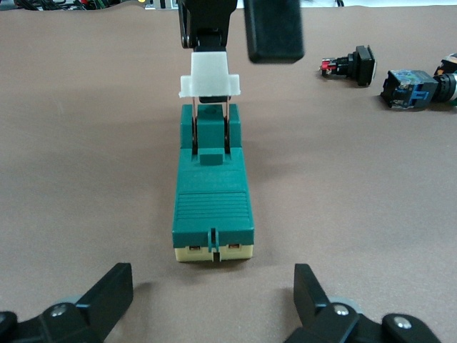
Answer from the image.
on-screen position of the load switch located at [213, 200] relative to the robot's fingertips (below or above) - above
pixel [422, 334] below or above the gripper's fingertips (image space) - below
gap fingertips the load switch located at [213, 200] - 5 cm
